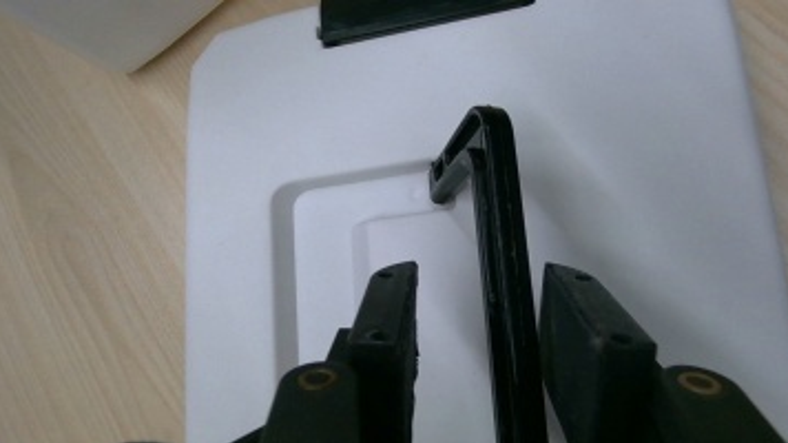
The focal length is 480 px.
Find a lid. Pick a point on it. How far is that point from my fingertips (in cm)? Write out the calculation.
Where the fingertips would meet: at (469, 293), depth ≈ 11.2 cm
Lid: at (649, 142), depth ≈ 13.5 cm
Ahead = object depth - fingertip depth = 13.5 - 11.2 = 2.3 cm
Right of the fingertips ≈ 5.3 cm
Down from the fingertips ≈ -4.1 cm
Straight-line distance = √(ahead² + right² + down²) = √(2.3² + 5.3² + (-4.1)²) = 7.1 cm
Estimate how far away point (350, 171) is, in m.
0.150
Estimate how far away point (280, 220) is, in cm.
15.4
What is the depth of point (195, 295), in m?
0.157
